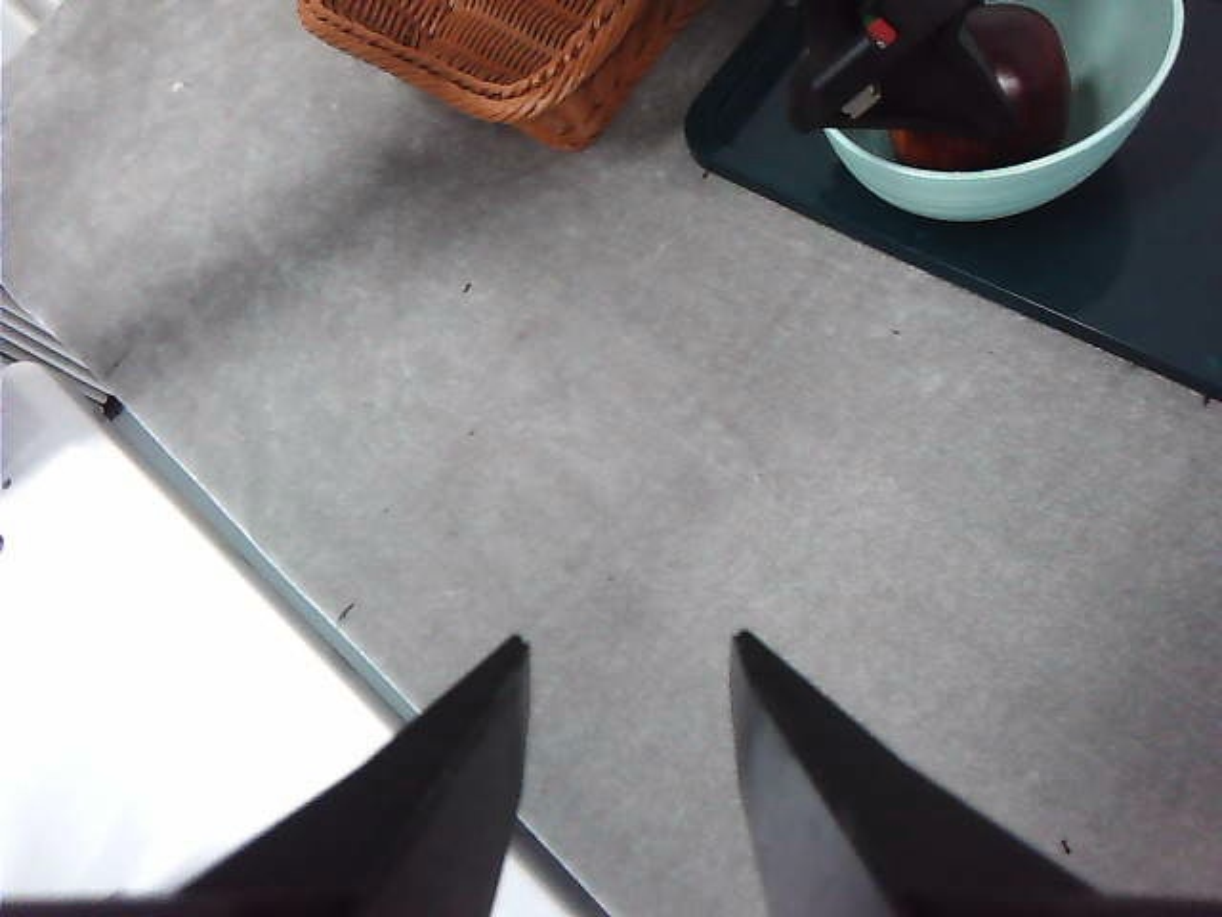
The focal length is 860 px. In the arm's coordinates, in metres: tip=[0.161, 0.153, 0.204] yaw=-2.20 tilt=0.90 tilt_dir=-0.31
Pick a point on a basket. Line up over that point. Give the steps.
Basket: at (495, 48)
Spot straight below the gripper: (831, 792)
Error right in the picture ≈ -0.135 m
Error up in the picture ≈ 0.364 m
Picture right, in the arm's axes = (cos(yaw), sin(yaw)) = (cos(-2.20), sin(-2.20)) = (-0.589, -0.808)
Picture up, in the arm's axes = (-sin(yaw), cos(yaw)) = (0.808, -0.589)
Move = error right × picture right + error up × picture up = -0.135 × (-0.589, -0.808) + 0.364 × (0.808, -0.589) = (0.374, -0.105) m
New position = tip + move = (0.161, 0.153) + (0.374, -0.105) = (0.535, 0.048) m
Length of the move = √(0.374² + (-0.105)²) = 0.388 m
Lined up to begin with (within 0.02 m)? 0.388 ≥ 0.02, so no
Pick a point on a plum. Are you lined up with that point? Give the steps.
Plum: at (1022, 67)
Spot straight below the gripper: (831, 792)
Error right in the picture ≈ 0.092 m
Error up in the picture ≈ 0.215 m
Picture right, in the arm's axes = (cos(yaw), sin(yaw)) = (cos(-2.20), sin(-2.20)) = (-0.589, -0.808)
Picture up, in the arm's axes = (-sin(yaw), cos(yaw)) = (0.808, -0.589)
Move = error right × picture right + error up × picture up = 0.092 × (-0.589, -0.808) + 0.215 × (0.808, -0.589) = (0.120, -0.201) m
New position = tip + move = (0.161, 0.153) + (0.120, -0.201) = (0.281, -0.048) m
Length of the move = √(0.120² + (-0.201)²) = 0.234 m
Lined up (within 0.02 m)? 0.234 ≥ 0.02, so no
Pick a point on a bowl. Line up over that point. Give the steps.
Bowl: at (1127, 117)
Spot straight below the gripper: (831, 792)
Error right in the picture ≈ 0.116 m
Error up in the picture ≈ 0.184 m
Picture right, in the arm's axes = (cos(yaw), sin(yaw)) = (cos(-2.20), sin(-2.20)) = (-0.589, -0.808)
Picture up, in the arm's axes = (-sin(yaw), cos(yaw)) = (0.808, -0.589)
Move = error right × picture right + error up × picture up = 0.116 × (-0.589, -0.808) + 0.184 × (0.808, -0.589) = (0.080, -0.202) m
New position = tip + move = (0.161, 0.153) + (0.080, -0.202) = (0.241, -0.049) m
Length of the move = √(0.080² + (-0.202)²) = 0.217 m
Lined up to begin with (within 0.02 m)? 0.217 ≥ 0.02, so no
